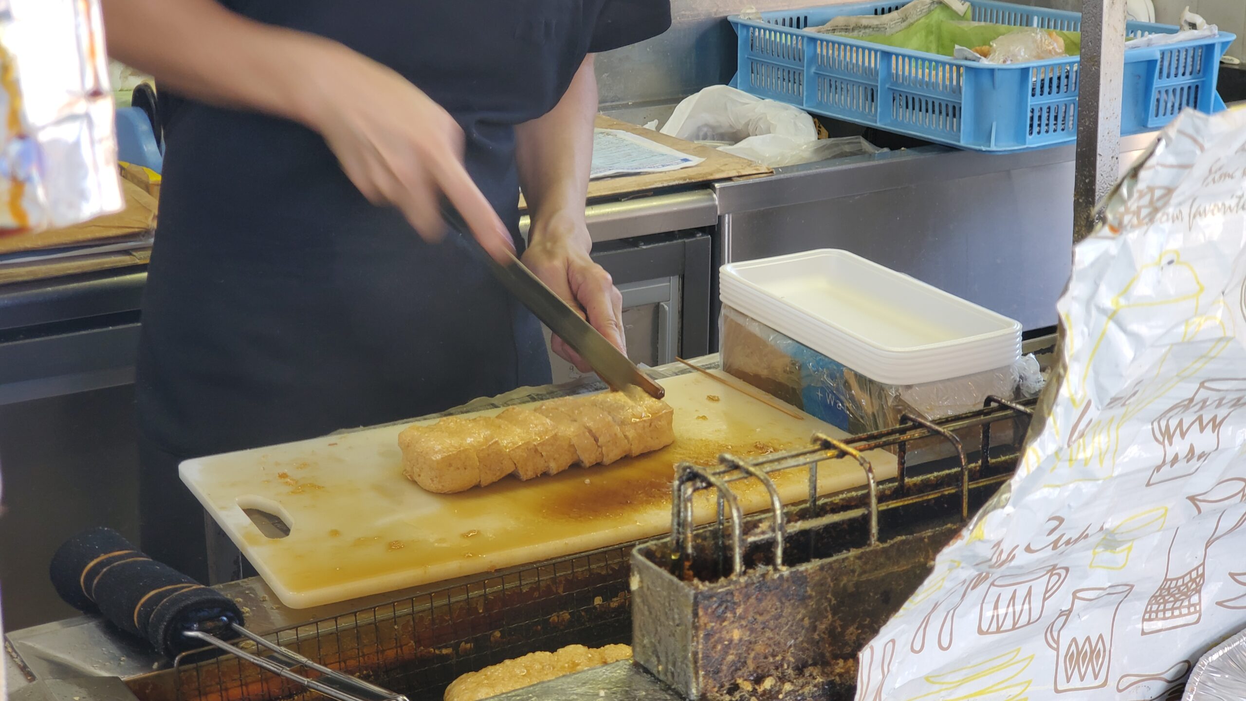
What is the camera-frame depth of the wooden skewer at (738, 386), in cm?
195.5
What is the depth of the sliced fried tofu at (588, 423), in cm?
186.0
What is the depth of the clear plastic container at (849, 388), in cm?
188.0
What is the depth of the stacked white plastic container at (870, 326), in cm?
188.9
